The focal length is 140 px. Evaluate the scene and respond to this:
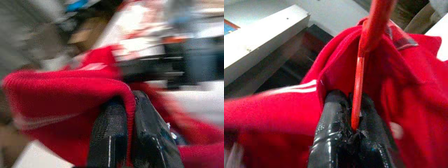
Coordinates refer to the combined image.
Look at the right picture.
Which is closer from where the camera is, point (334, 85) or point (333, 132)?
point (333, 132)

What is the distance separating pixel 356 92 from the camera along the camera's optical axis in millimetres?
73

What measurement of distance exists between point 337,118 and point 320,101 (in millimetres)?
26

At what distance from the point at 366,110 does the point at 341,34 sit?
0.219 ft

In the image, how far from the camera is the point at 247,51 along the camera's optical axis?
897mm

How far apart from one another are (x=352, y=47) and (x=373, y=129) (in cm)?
5.2

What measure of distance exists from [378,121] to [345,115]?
15mm

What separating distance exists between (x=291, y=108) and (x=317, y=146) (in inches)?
1.68

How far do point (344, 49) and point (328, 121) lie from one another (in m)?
0.047

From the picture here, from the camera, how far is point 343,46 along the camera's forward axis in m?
0.089

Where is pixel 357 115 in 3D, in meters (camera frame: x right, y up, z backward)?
(0.010, -0.015, -0.065)

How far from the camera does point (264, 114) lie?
0.091 m

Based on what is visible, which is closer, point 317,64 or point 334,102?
point 334,102

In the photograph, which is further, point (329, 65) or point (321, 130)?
point (329, 65)

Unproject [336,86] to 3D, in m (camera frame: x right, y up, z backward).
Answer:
(0.000, -0.003, -0.099)

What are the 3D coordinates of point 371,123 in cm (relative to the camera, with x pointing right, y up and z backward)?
(1.5, -1.8, -6.2)

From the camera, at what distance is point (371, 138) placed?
0.056 m

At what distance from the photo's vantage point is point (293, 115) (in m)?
0.091

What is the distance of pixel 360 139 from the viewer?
2.30 inches

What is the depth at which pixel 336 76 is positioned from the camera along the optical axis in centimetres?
9.6

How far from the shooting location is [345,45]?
0.292ft
